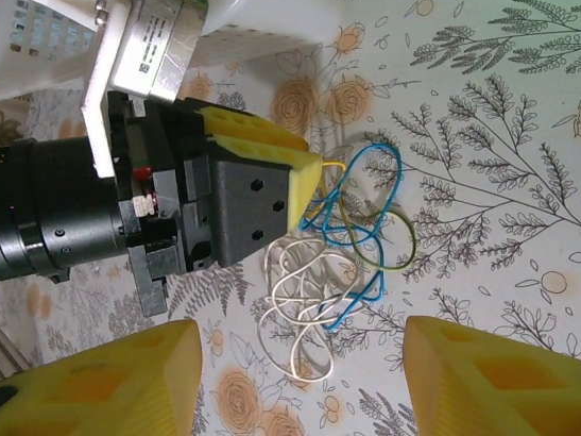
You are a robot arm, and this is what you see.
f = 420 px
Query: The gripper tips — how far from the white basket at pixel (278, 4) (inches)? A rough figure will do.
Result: 6 inches
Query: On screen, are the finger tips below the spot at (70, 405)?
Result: no
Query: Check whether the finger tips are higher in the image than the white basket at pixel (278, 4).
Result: no
